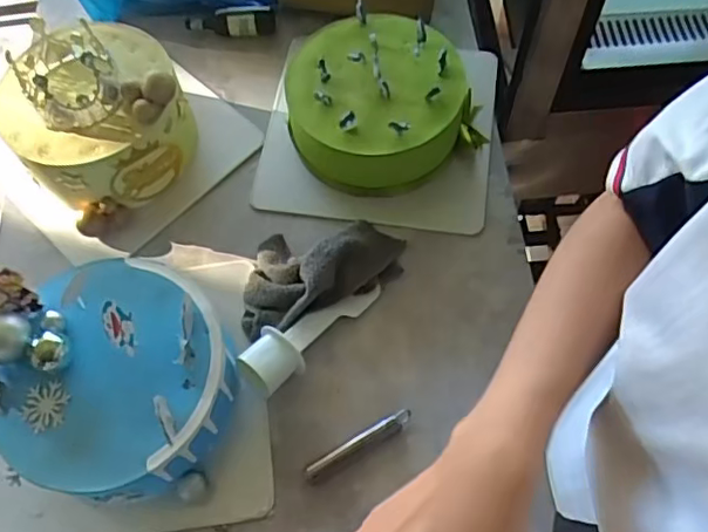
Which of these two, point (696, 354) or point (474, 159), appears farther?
point (474, 159)

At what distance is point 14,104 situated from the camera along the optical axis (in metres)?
0.69

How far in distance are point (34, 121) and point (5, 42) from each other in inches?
60.15

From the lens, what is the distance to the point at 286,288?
671mm

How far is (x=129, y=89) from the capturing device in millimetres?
703

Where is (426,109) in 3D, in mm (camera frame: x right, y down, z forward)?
(77, -168, 704)

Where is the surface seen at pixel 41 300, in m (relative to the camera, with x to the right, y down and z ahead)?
(-0.297, 0.033, 0.623)

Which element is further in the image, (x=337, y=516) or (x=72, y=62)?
(x=72, y=62)

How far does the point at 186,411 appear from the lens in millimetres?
578

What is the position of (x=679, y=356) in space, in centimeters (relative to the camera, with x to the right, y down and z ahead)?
(13.8, 3.8, 28.2)

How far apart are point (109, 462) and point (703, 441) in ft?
1.53

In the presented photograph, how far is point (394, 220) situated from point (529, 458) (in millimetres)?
471

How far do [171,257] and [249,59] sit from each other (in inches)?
12.18

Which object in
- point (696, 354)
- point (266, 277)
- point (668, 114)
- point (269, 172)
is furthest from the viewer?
point (269, 172)

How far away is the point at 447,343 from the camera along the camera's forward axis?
687 millimetres

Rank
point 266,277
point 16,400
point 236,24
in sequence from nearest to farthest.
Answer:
point 16,400 → point 266,277 → point 236,24

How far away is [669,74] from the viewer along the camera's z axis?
88.7 centimetres

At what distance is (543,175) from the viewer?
1.01 meters

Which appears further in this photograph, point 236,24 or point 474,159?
point 236,24

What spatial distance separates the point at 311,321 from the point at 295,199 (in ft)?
0.52

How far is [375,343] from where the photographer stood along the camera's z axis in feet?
2.24

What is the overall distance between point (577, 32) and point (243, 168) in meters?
0.41

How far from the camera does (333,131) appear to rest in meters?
0.69
